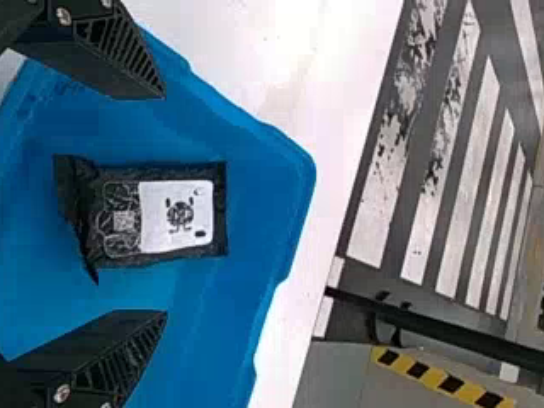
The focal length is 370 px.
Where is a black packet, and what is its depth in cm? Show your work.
Position in the image: (143, 213)
Endpoints: (64, 218), (224, 215)
Span in pixels = √((224 − 64)² + (218 − 215)²) = 160 px
True span ≈ 12.7 cm
Distance from the camera = focal length × true span / span in pixels = 370 × 12.7 / 160 = 29.4 cm
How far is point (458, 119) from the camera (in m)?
2.982
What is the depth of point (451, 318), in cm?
344.0
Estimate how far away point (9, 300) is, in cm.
24.7
